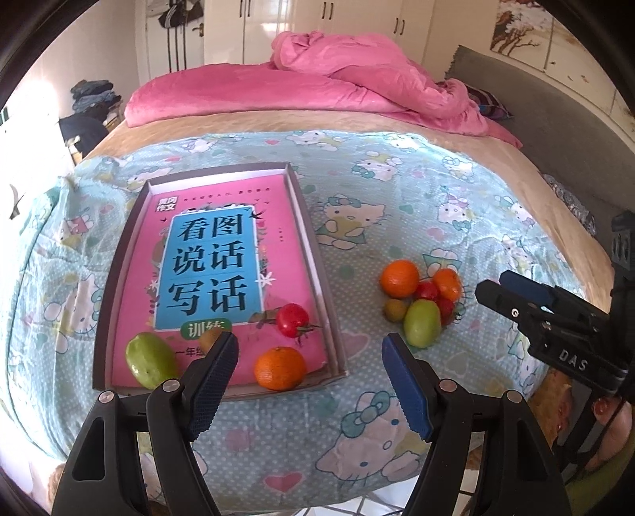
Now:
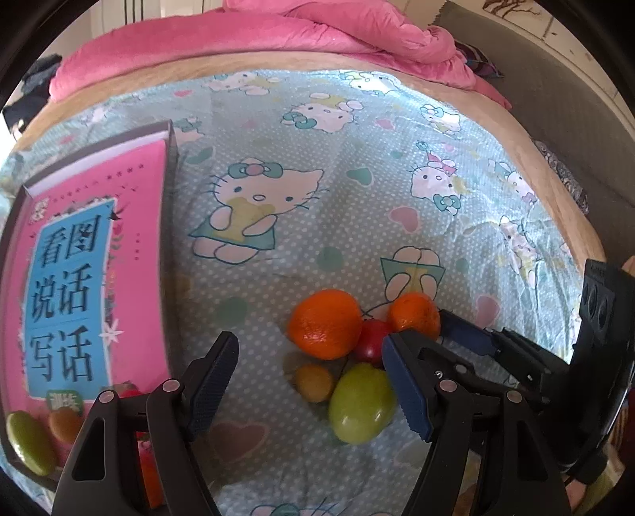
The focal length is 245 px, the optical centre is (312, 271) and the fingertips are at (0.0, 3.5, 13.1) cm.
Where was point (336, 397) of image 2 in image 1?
[407, 319]
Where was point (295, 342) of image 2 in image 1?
[383, 289]
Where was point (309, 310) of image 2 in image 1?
[391, 270]
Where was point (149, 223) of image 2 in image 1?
[287, 223]
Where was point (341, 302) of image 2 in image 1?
[408, 265]
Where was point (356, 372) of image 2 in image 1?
[417, 303]
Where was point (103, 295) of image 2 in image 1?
[258, 258]
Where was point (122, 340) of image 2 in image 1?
[275, 283]
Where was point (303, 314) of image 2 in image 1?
[389, 270]
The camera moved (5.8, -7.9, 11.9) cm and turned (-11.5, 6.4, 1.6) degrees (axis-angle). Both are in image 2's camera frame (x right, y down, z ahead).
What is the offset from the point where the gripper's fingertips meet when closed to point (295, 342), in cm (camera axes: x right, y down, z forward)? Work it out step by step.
Same point in image 1: (383, 289)
Lens distortion: small
With the camera's turn undone = (383, 289) rotated by (11.5, -6.4, -1.6) degrees = (354, 238)
Parallax in y = 238 - 342 = -104 px
Pixels from centre = 238 - 271 = -33 px
Depth = (focal length * move down - pixels from centre * move ahead) / parallax = (245 * (-7.9) - (-33) * 11.9) / (-104) = (-1935.5 - (-392.7)) / (-104) = -1542.8 / (-104) = 14.8 cm
Right of the camera = (x - centre x) * depth / focal length = (295 - 312) * 14.8 / 245 = -1.0 cm
Down from the camera = (y - centre y) * depth / focal length = (342 - 271) * 14.8 / 245 = 4.3 cm
From the fingertips = (right, down, depth) - fingertips = (-1.0, 4.3, 14.8) - (0.0, 3.5, 13.1) = (-1.0, 0.8, 1.7) cm
Between the fingers? no
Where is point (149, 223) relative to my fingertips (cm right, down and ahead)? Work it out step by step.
Same point in image 1: (287, 223)
Lens distortion: too large to triangulate
Estimated depth: about 15.4 cm
Right of the camera: about -12.5 cm
Down from the camera: about -3.7 cm
From the fingertips = (right, down, depth) - fingertips = (-12.5, -3.7, 15.4) - (0.0, 3.5, 13.1) = (-12.5, -7.2, 2.3) cm
Between the fingers? no
